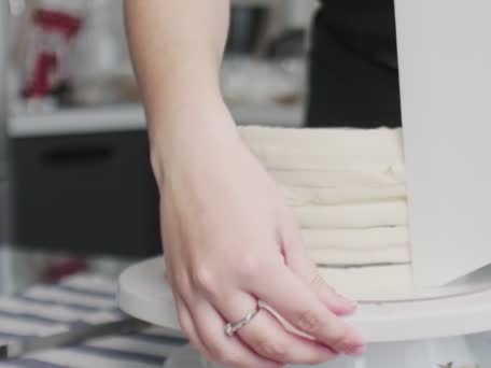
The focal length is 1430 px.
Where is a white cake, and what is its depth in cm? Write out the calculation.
Position in the image: (345, 201)
Edge pixels: (295, 128), (403, 296)
Span in pixels = sqrt((403 - 295)**2 + (296 - 128)**2) = 200 px
Real span ~ 13.0 cm
Distance = focal length * real span / span in pixels = 1430 * 13.0 / 200 = 93.0 cm
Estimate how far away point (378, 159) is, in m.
0.925
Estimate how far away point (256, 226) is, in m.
0.809
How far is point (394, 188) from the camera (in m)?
0.922
